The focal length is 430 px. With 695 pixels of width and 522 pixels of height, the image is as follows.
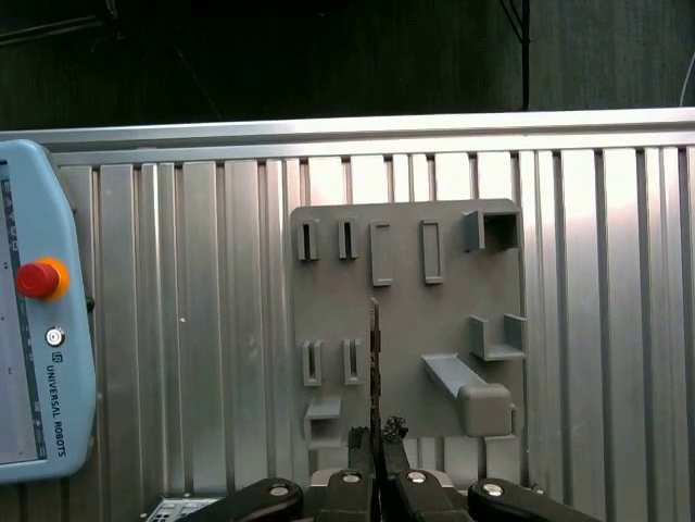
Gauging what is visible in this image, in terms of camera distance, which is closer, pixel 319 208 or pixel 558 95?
pixel 319 208

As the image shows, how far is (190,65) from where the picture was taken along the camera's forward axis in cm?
122.1

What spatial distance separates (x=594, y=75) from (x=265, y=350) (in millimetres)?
1297

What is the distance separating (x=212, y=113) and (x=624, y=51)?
3.924ft

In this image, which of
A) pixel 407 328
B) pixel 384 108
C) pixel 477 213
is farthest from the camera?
pixel 384 108

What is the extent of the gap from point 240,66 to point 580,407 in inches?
47.06

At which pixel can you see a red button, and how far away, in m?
(35,278), 0.345 m

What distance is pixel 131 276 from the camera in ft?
1.32

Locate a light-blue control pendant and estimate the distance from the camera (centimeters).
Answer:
(38, 348), 36.4 centimeters

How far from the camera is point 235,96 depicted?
1.22 metres

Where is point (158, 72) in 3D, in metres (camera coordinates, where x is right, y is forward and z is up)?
(-0.539, 1.223, 0.557)

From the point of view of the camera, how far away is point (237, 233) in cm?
40.2

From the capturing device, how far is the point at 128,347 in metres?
0.40

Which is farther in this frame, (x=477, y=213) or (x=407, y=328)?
(x=407, y=328)

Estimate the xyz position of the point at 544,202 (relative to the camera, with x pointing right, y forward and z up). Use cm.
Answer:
(18.6, 40.1, 6.0)

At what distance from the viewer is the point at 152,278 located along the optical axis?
0.40 m

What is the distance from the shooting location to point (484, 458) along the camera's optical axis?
402mm

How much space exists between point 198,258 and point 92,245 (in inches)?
3.94

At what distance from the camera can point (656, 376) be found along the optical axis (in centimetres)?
39.8
